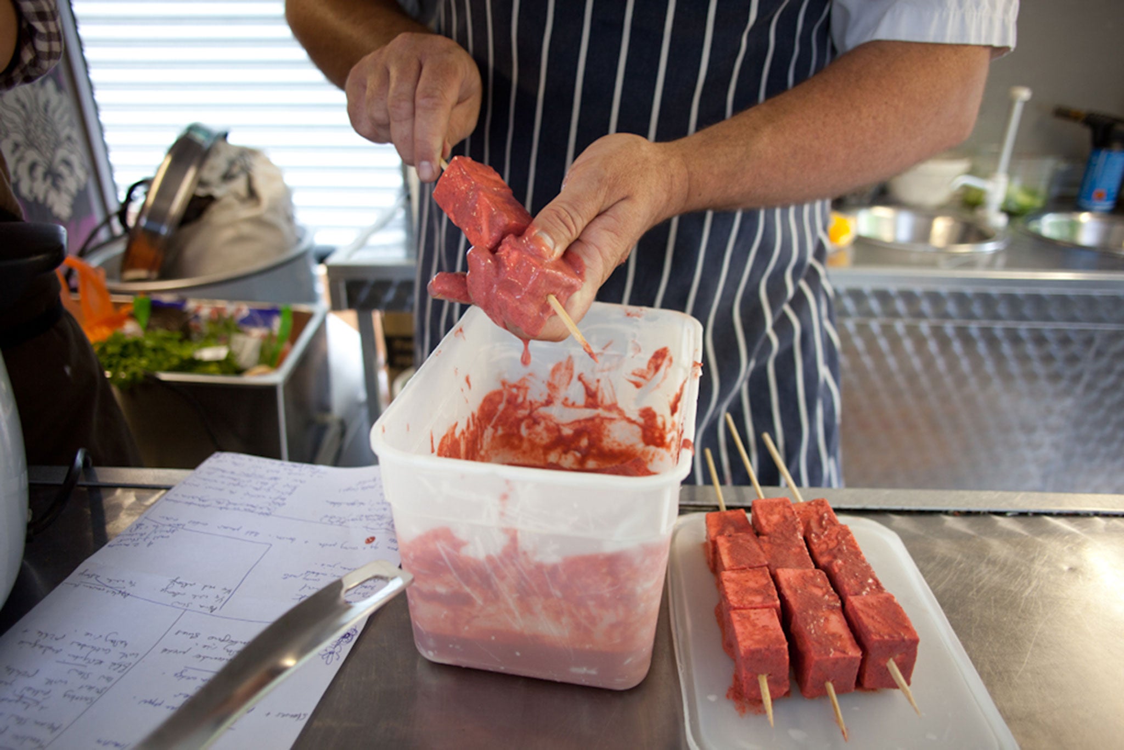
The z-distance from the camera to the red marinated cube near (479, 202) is 23 in.
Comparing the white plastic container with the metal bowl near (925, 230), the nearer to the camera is the white plastic container.
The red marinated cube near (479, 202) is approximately 2 in in width.
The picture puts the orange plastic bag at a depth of 49 in.
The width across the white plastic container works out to 7 in.
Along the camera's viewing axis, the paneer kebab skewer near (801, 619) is 21 in out.
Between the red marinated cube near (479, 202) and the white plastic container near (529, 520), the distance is 9 in.
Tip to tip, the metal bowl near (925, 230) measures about 11 in.
